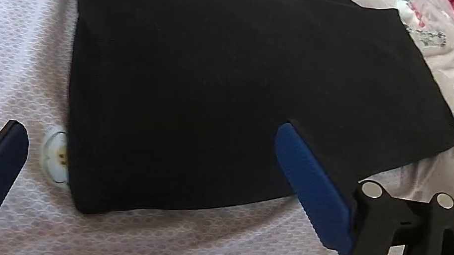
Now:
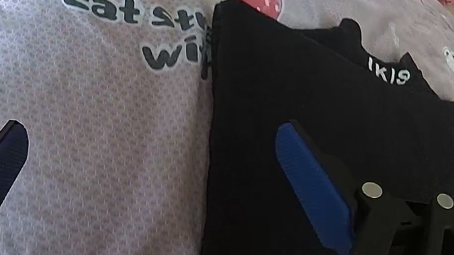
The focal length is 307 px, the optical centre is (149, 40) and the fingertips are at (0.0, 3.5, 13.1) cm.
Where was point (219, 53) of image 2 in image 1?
out of view
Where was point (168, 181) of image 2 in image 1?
[33, 55]
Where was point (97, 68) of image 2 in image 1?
out of view
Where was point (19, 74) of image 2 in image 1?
out of view
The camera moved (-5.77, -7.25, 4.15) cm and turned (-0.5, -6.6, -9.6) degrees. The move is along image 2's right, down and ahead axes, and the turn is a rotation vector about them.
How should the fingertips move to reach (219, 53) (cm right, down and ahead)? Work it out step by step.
Same point in image 1: out of view, so can't triangulate
Depth by eye ≈ 18.4 cm
Right of the camera = (x - centre x) × depth / focal length = (219 - 149) × 18.4 / 307 = 4.2 cm
Down from the camera = (y - centre y) × depth / focal length = (53 - 40) × 18.4 / 307 = 0.8 cm
Offset = (right, down, depth) - fingertips = (4.2, 0.8, 18.4) - (0.0, 3.5, 13.1) = (4.2, -2.7, 5.3) cm
Between the fingers? no
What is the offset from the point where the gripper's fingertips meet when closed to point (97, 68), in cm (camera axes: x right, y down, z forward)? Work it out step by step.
Same point in image 1: out of view, so can't triangulate
Depth by eye ≈ 17.5 cm
Right of the camera = (x - centre x) × depth / focal length = (97 - 149) × 17.5 / 307 = -3.0 cm
Down from the camera = (y - centre y) × depth / focal length = (68 - 40) × 17.5 / 307 = 1.6 cm
Offset = (right, down, depth) - fingertips = (-3.0, 1.6, 17.5) - (0.0, 3.5, 13.1) = (-3.0, -1.9, 4.4) cm
Between the fingers? no
